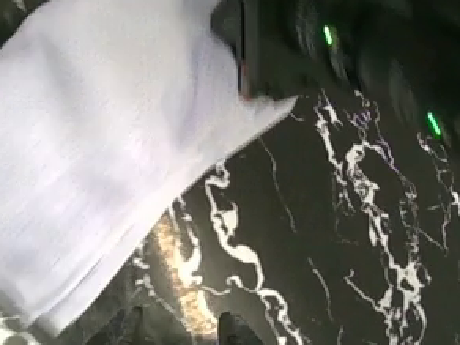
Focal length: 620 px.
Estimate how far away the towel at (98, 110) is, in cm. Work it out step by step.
Actual span ≈ 13.9 cm
Edges: (20, 27), (179, 195)
Apparent span = √((179 − 20)² + (195 − 27)²) = 231 px
Depth = focal length × actual span / apparent span = 620 × 13.9 / 231 = 37.3 cm
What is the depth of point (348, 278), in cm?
49.2
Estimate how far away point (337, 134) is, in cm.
50.1
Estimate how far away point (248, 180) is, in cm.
45.5
